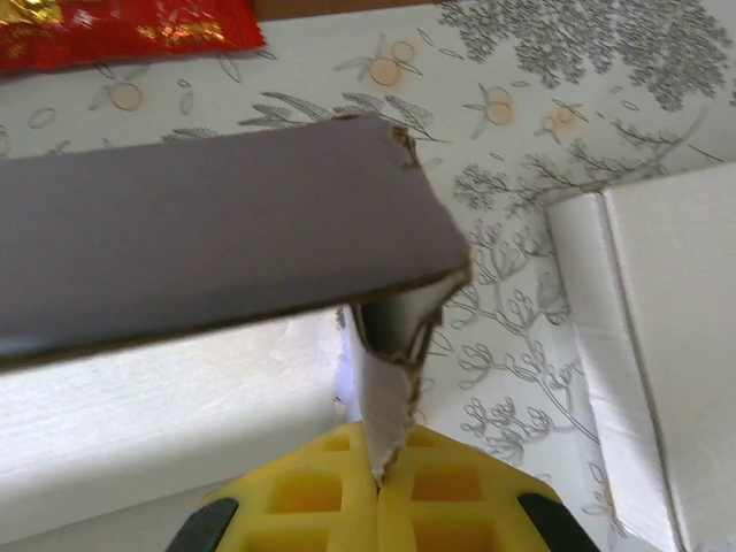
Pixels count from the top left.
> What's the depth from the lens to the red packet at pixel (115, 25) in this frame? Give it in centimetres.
13.4 cm from the camera.
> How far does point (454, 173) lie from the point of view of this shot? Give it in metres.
That's 0.172 m.
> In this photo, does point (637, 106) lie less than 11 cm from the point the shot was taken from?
Nope
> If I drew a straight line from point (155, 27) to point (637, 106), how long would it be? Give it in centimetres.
approx 19.1 cm
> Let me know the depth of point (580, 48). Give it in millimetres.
Close to 187 mm.
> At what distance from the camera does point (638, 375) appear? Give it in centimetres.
15.0 cm.
